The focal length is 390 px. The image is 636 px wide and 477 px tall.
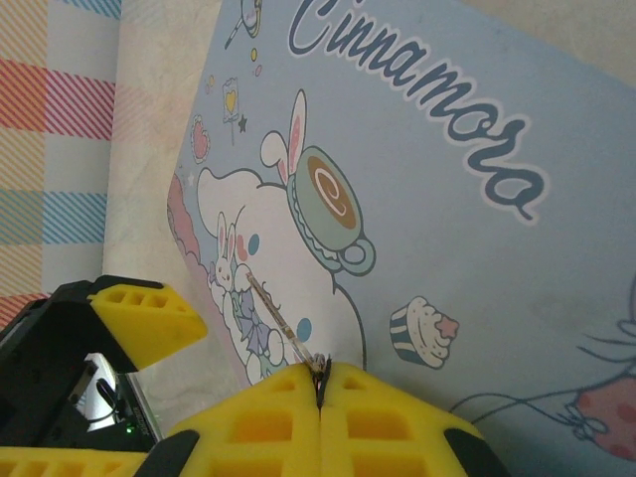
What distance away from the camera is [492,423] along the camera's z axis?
0.07 m

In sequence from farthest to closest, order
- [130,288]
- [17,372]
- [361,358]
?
[130,288] → [17,372] → [361,358]

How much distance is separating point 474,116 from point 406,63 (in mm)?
20

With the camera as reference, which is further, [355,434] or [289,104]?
[289,104]

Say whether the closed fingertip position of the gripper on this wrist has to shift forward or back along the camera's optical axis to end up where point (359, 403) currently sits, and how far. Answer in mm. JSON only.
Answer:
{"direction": "back", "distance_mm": 21}

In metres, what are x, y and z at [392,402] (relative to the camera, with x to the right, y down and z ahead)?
(0.015, 0.030, 0.072)

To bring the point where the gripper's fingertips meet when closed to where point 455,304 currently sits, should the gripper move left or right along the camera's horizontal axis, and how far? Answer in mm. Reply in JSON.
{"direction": "right", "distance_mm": 25}

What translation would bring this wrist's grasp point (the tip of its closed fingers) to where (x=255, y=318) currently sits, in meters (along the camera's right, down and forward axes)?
(-0.020, -0.009, 0.035)

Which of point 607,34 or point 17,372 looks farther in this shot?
point 17,372

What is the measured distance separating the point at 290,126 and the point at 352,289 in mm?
49

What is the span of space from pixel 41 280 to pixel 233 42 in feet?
2.18

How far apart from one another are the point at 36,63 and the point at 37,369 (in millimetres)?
508

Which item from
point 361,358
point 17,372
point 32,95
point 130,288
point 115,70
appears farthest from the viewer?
point 115,70

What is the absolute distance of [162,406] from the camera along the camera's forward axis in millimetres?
421

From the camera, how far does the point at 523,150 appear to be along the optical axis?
0.06 m

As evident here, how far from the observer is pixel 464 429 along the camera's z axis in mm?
63

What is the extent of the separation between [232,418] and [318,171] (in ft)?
0.20

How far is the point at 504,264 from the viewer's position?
6.5cm

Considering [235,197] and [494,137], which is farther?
[235,197]

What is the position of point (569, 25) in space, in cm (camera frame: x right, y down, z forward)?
(8.1, -6.8, 12.2)

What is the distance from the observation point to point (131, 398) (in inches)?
19.34

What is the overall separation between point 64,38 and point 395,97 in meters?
0.63

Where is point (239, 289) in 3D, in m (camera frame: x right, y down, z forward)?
(-0.025, 0.017, 0.135)

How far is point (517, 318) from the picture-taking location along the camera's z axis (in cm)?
6.4

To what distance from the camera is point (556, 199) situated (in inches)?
2.35

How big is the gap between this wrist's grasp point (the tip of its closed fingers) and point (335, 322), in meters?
0.02

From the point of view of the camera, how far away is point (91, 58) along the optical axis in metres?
0.56
